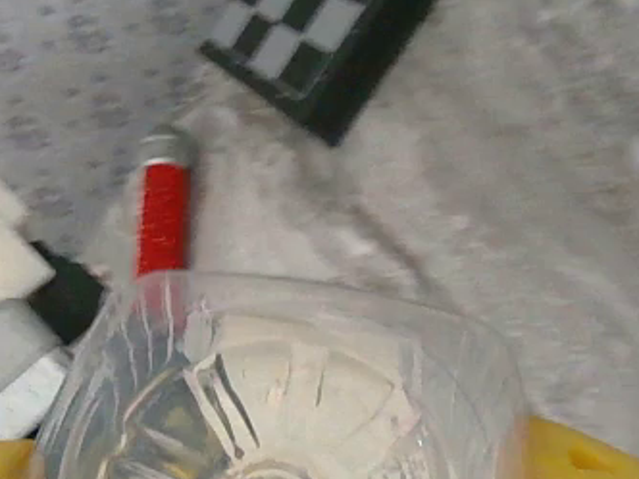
Prompt: Can you tell how far point column 532, row 254 is from the camera?
Response: It's roughly 44.8 cm from the lens.

Prompt: Can you tell how far point column 60, row 295 is from the camera?
Response: It's roughly 14.9 cm from the lens.

Prompt: Can you tell how far point column 435, row 35 is from the camera?
Response: It's roughly 54.8 cm from the lens.

Prompt: Can you tell how far point column 520, row 27 is from the camera?
Response: It's roughly 50.2 cm from the lens.

Prompt: Can you tell how far point column 278, row 404 is from the camera?
Response: It's roughly 9.3 cm from the lens.

Prompt: Can you tell how far point column 464, row 247 is from the camera?
Response: It's roughly 47.8 cm from the lens.

